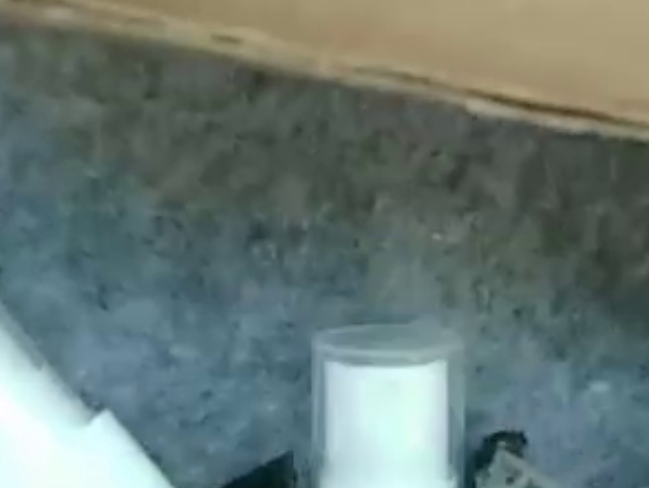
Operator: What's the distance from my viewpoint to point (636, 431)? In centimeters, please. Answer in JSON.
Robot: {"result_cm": 12.4}
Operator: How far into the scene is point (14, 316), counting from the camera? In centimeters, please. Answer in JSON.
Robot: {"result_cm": 12.3}
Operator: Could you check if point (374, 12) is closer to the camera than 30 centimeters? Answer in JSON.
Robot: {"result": true}
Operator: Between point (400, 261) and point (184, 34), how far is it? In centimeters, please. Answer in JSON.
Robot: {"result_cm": 5.0}
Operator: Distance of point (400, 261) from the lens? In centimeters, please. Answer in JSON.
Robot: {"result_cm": 12.2}
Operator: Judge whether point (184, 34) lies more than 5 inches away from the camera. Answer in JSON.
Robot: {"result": false}
